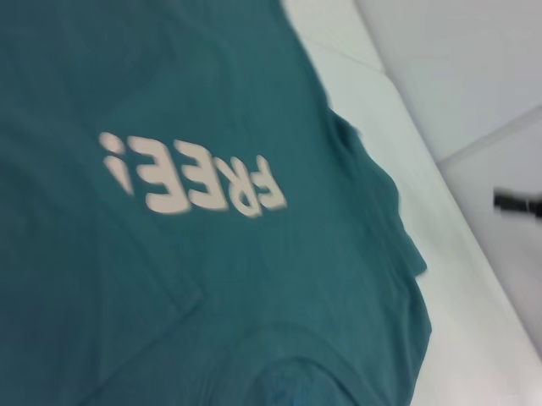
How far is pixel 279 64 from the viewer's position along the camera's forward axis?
0.550m

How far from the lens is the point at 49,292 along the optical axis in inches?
9.24

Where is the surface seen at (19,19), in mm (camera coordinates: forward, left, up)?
(298, 141, 108)

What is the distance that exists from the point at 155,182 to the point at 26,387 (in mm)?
147

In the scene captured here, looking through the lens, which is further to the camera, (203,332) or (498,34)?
(498,34)

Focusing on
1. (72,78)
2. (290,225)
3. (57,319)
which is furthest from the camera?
(290,225)

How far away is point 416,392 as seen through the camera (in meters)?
0.446

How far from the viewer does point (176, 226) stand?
31.9 centimetres

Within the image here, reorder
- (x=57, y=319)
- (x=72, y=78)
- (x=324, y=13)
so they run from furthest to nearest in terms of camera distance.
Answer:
(x=324, y=13)
(x=72, y=78)
(x=57, y=319)

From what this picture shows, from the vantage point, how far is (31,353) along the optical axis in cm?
21.5

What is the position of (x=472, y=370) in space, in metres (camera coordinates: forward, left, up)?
(0.558, -0.222, -0.176)

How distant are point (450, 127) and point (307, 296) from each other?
54.2 centimetres

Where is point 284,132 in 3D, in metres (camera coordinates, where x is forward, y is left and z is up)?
(0.490, -0.019, 0.071)

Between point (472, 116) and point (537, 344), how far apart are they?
35.8 centimetres

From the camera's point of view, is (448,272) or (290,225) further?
(448,272)

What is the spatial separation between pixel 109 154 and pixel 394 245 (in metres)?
0.339

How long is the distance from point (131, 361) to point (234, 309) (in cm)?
8.6

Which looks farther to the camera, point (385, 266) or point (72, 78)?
point (385, 266)

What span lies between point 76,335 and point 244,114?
0.858ft

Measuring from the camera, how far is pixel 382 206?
57.1 centimetres

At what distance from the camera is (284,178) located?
448mm

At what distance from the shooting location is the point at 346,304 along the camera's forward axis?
42.6 cm

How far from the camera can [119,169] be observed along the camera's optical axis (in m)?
0.304
